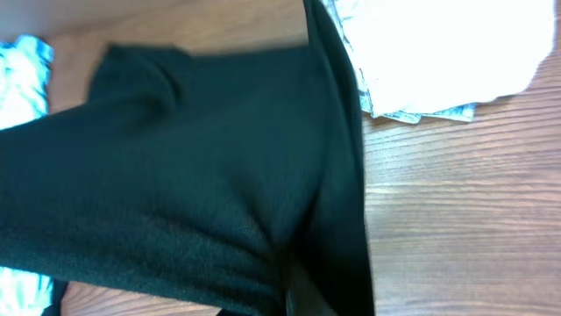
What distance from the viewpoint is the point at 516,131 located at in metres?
0.38

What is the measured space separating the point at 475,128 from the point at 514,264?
0.610 ft

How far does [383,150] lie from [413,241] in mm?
137

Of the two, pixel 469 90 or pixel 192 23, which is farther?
pixel 192 23

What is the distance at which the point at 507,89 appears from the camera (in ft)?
1.09

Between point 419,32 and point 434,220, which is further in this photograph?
point 434,220

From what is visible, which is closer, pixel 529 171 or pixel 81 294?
pixel 529 171

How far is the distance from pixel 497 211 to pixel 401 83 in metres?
0.22

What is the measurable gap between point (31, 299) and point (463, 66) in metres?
0.84

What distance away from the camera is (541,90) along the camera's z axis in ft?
1.24

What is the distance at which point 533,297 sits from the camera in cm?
36.2

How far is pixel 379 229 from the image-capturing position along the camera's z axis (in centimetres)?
41.9

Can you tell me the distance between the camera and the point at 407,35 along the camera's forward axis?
36.5 centimetres

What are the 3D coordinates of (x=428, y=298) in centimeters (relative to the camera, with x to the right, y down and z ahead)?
(21.0, 19.8, 39.3)

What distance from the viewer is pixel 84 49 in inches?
24.01

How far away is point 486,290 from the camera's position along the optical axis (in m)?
0.38

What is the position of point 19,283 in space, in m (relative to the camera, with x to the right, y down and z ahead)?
(-0.521, 0.255, 0.569)
